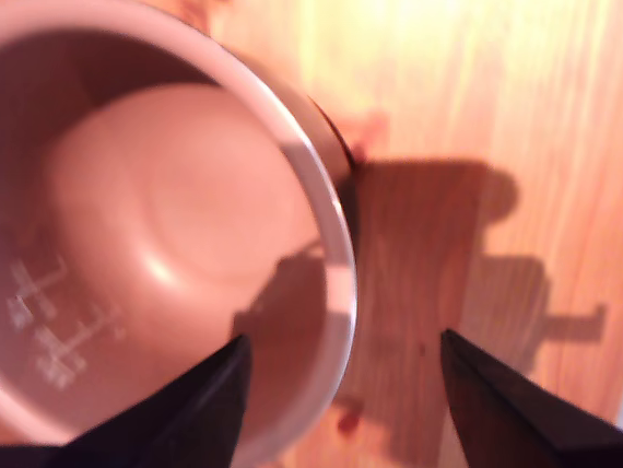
Prompt: For this image, determine the depth of the pot at <157, 223>. In cm, please.
Response: ~27.7 cm

Prompt: Can you tell how far pixel <211, 123> is from the camera (cm)?
Response: ~25.3 cm

Prompt: What's the distance between pixel <112, 203> and pixel <211, 123> (cm)?
Response: ~7.0 cm

Prompt: pixel <237, 284> or pixel <582, 131> nearer to camera
Response: pixel <582, 131>

